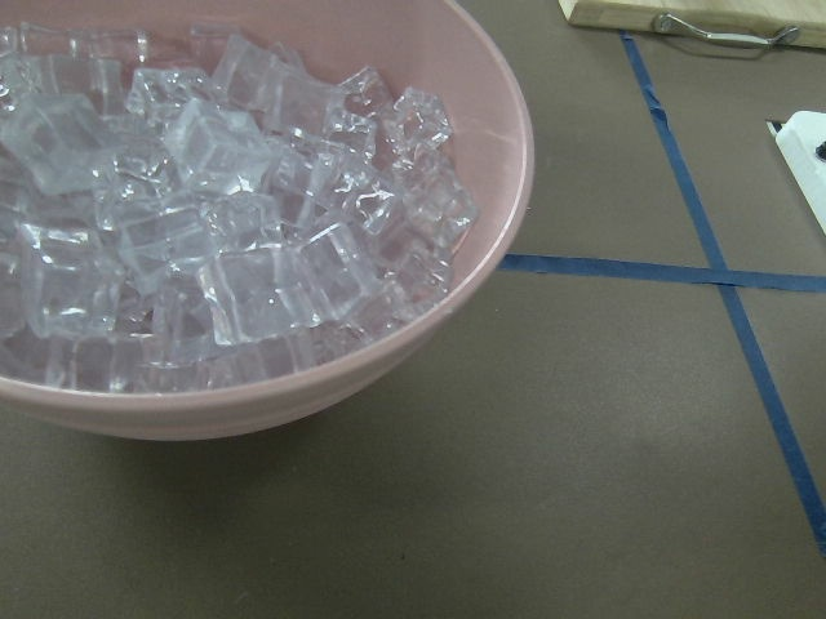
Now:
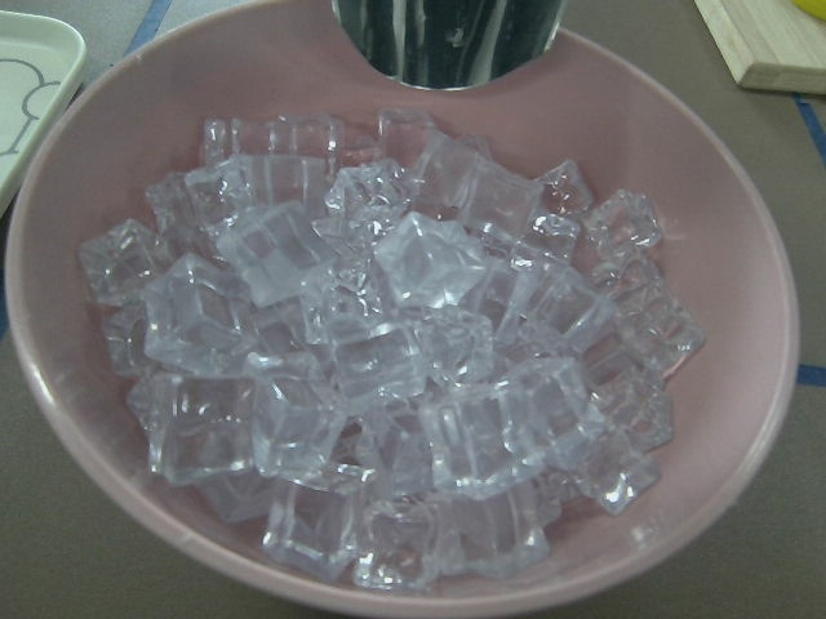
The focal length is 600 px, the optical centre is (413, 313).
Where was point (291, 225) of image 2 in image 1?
[78, 119]
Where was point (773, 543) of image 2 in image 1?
[572, 409]
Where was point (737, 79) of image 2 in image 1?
[567, 16]
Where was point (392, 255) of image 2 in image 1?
[181, 144]
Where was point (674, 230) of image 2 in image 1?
[461, 126]
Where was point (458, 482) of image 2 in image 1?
[236, 338]
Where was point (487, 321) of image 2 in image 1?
[274, 202]
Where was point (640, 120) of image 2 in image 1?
[425, 22]
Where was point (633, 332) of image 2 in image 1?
[417, 211]
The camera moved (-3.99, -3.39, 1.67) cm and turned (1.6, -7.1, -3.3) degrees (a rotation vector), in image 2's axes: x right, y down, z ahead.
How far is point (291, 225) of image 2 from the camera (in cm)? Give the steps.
Same point in image 1: (78, 119)
Lens distortion: small
With the camera's turn undone = (78, 119) rotated by (-1.6, 7.1, 3.3) degrees = (182, 132)
Disparity in x = 182 - 291 = -109 px
Pixels from centre = 182 - 413 = -231 px
Depth = (focal length × move right - pixels from centre × move ahead) / disparity = (600 × (-3.99) - (-231) × 1.67) / (-109) = (-2394 - (-385.77)) / (-109) = -2008.23 / (-109) = 18.4 cm
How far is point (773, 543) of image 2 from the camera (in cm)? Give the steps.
Same point in image 1: (572, 409)
Lens distortion: small
With the camera's turn undone = (572, 409) rotated by (-1.6, 7.1, 3.3) degrees = (649, 442)
Disparity in x = 649 - 773 = -124 px
Pixels from centre = 649 - 413 = 236 px
Depth = (focal length × move right - pixels from centre × move ahead) / disparity = (600 × (-3.99) - 236 × 1.67) / (-124) = (-2394 - 394.12) / (-124) = -2788.12 / (-124) = 22.5 cm
